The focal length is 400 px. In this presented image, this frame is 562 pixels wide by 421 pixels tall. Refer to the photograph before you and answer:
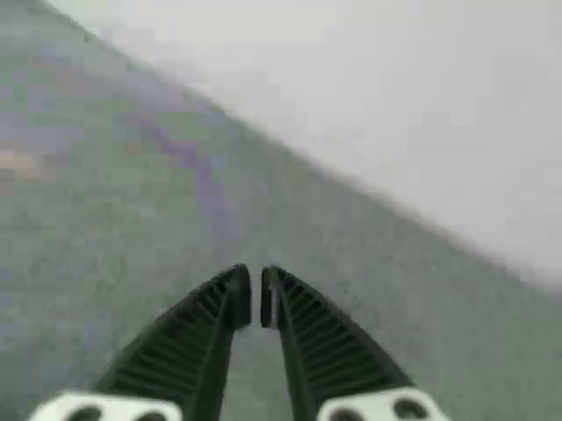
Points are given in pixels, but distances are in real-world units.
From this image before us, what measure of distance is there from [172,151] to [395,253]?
253 millimetres

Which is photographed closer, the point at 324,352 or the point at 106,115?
the point at 324,352

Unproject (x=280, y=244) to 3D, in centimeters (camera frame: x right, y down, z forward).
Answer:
(0.3, 3.5, 38.1)

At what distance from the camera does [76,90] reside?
38.8cm

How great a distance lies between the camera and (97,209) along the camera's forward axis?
0.335 meters

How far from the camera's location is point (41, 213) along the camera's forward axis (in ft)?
1.046

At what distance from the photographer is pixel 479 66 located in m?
0.332

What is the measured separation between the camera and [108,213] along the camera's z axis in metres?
0.337

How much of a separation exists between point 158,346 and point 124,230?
25.6cm

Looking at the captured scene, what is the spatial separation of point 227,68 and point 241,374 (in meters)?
0.285

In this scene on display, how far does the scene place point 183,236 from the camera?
0.349 metres

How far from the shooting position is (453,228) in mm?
463

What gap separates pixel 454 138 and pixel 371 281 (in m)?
0.161

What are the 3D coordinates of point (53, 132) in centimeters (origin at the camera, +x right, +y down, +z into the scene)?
(-20.0, -6.8, 35.8)

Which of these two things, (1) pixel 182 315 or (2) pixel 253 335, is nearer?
(1) pixel 182 315

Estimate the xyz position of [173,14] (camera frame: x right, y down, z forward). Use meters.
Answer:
(-0.100, -0.186, 0.385)

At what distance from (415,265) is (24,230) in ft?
1.197

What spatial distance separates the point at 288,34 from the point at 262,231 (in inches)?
7.13

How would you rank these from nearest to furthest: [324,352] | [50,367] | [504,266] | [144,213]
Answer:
[324,352], [50,367], [144,213], [504,266]

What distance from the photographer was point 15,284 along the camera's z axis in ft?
0.940

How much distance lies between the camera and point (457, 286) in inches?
17.05

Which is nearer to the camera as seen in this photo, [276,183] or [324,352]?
[324,352]

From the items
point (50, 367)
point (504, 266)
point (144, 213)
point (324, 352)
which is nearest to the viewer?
point (324, 352)
